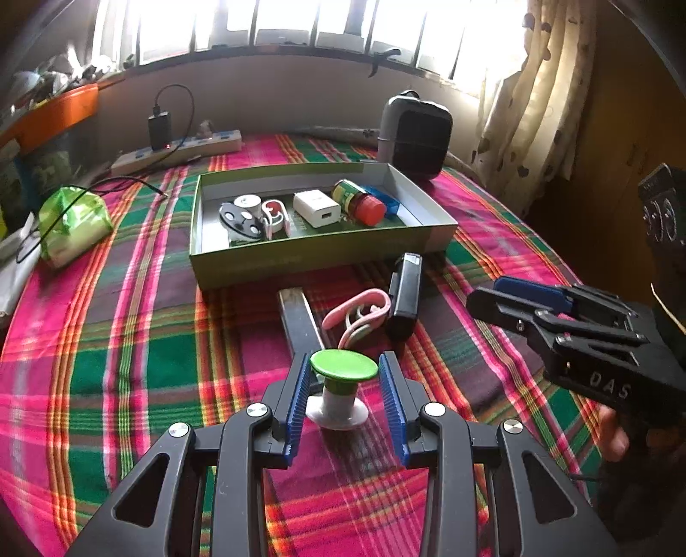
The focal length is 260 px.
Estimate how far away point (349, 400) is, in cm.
11.9
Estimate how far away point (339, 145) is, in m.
0.471
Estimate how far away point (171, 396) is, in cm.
12.5
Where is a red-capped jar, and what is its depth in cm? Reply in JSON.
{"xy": [360, 201], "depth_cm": 25.3}
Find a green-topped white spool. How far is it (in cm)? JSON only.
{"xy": [343, 385], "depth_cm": 11.6}
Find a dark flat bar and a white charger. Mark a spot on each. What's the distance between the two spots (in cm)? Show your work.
Dark flat bar: pixel (299, 321), depth ≈ 16.7 cm
White charger: pixel (317, 209), depth ≈ 23.8 cm
Gap in the image plane ≈ 9.6 cm
Depth gap = 23.8 − 16.7 = 7.1 cm
Straight-line distance = √(gap in the image plane² + depth gap²) = √(9.6² + 7.1²) = 11.9 cm
